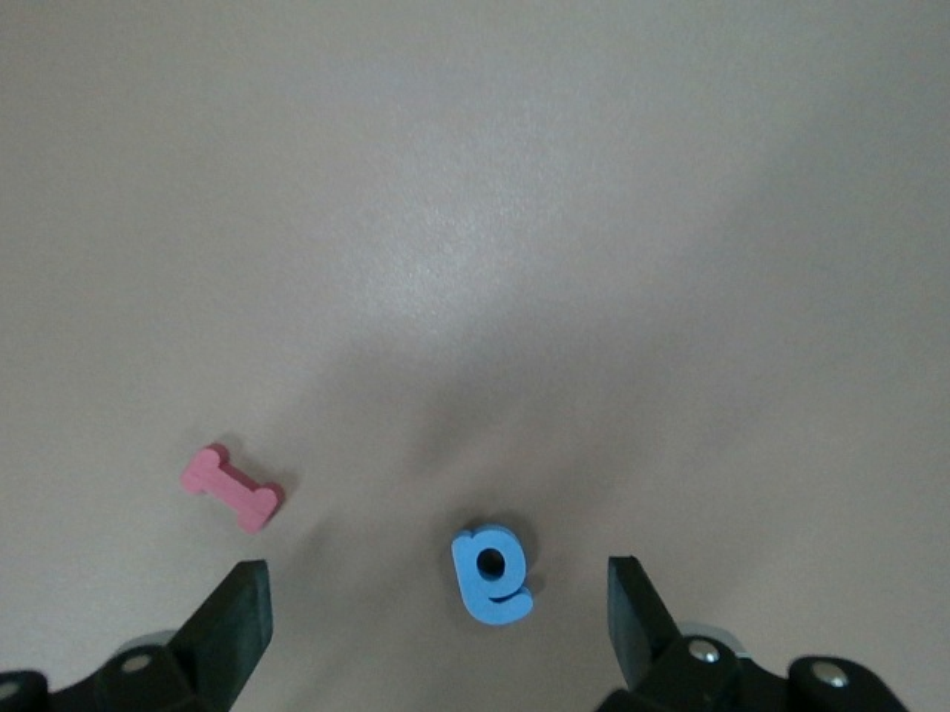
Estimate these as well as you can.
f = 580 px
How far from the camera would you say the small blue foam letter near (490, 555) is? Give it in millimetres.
about 202 millimetres
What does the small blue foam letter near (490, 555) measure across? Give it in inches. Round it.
about 1 inch
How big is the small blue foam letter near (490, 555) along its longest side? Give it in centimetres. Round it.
about 3 centimetres
